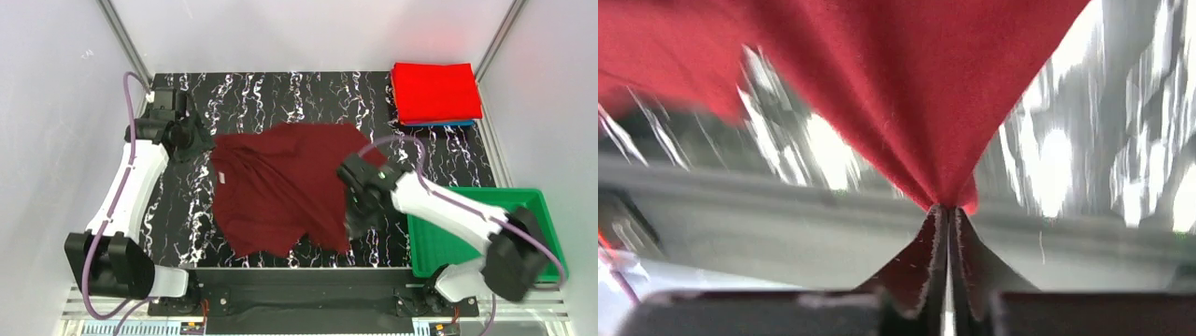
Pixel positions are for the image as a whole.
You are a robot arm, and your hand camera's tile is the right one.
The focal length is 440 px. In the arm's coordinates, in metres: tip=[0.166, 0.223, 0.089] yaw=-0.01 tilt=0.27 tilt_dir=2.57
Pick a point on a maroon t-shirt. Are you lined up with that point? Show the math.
Maroon t-shirt: at (915, 23)
Spot straight below the gripper: (988, 89)
Error right in the picture ~ -0.033 m
Error up in the picture ~ 0.031 m
Picture right, in the arm's axes = (cos(yaw), sin(yaw)) = (cos(-0.01), sin(-0.01)) = (1.000, -0.010)
Picture up, in the arm's axes = (-sin(yaw), cos(yaw)) = (0.010, 1.000)
Move = error right * picture right + error up * picture up = -0.033 * (1.000, -0.010) + 0.031 * (0.010, 1.000) = (-0.033, 0.031) m
Goal = tip + move = (0.166, 0.223) + (-0.033, 0.031) = (0.133, 0.254) m
Distance to move = sqrt((-0.033)**2 + 0.031**2) = 0.045 m
Lined up (within 0.02 m)? 0.045 >= 0.02, so no
